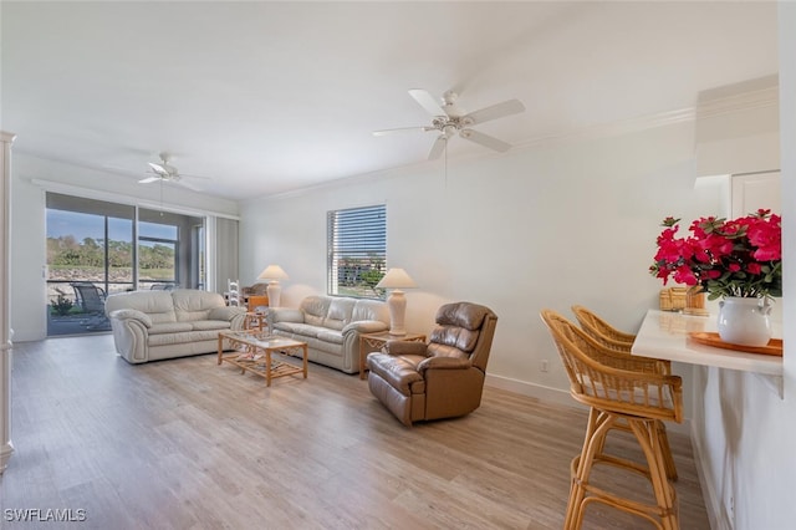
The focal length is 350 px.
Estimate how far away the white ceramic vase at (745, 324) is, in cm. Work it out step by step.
Opposite edges: (717, 321), (771, 321)
Actual size ≈ 18.9 cm
Size in the image = 771 − 717 = 54 px
Distance from the camera = focal length × actual size ÷ size in the image = 350 × 18.9 ÷ 54 = 122.5 cm
